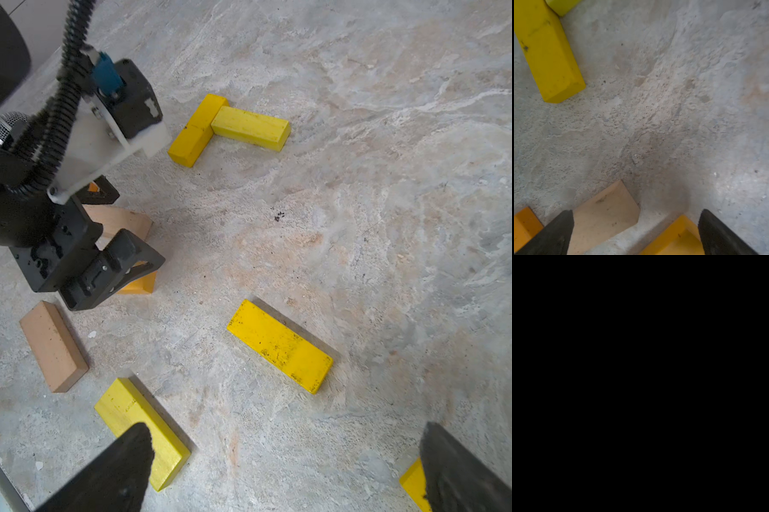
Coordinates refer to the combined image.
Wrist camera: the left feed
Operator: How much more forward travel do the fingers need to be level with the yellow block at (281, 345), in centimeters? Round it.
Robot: ~13cm
